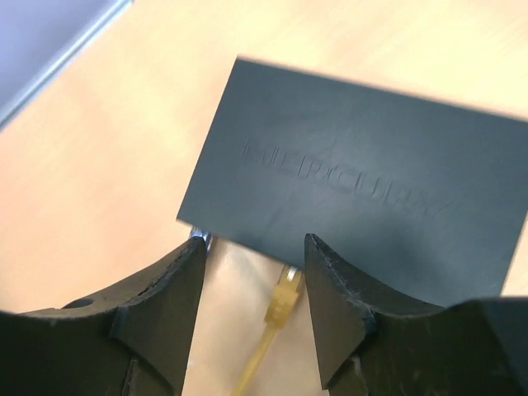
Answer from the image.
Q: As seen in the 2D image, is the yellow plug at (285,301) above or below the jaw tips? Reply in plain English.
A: The yellow plug at (285,301) appears below the jaw tips in the 2D image.
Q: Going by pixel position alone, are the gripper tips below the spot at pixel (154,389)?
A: No.
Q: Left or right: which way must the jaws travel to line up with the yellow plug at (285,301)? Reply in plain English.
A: The lateral correction needed for the yellow plug at (285,301) is to the right.
